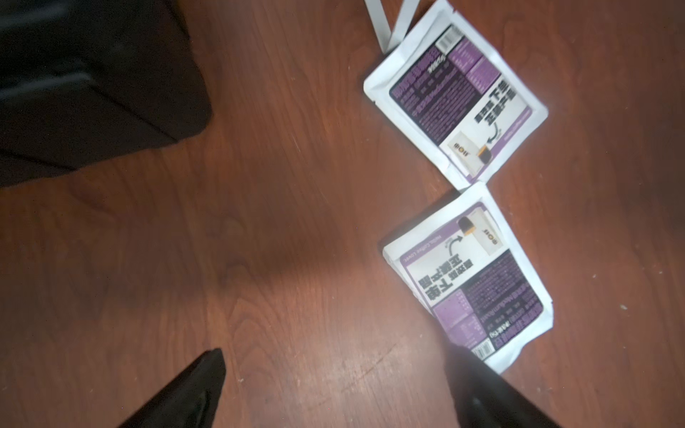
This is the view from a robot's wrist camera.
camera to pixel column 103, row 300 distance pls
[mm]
About 169 mm from the camera.
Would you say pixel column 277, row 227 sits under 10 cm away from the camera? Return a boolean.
false
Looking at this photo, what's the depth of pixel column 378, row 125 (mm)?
It's roughly 190 mm from the lens.
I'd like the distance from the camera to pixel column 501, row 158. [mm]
The camera is 192 mm from pixel column 501, row 158.
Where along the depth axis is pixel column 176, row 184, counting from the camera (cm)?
Roughly 17.6 cm.
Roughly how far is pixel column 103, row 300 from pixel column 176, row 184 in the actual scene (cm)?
Just about 9.2 cm.
